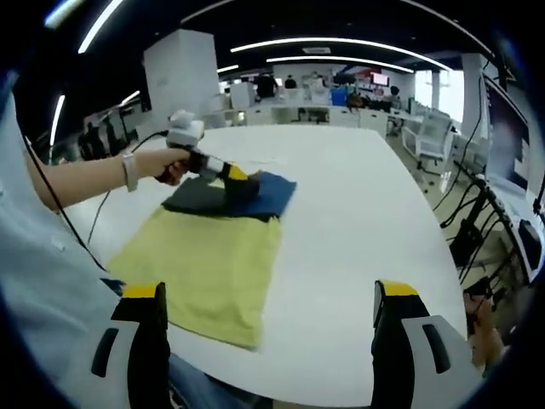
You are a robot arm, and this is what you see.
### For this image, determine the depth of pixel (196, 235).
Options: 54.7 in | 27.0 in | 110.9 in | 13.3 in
13.3 in

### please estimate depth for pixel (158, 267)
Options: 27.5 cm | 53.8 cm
27.5 cm

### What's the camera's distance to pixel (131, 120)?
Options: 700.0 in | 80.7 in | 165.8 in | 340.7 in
165.8 in

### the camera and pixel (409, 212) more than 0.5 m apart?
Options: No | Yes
No

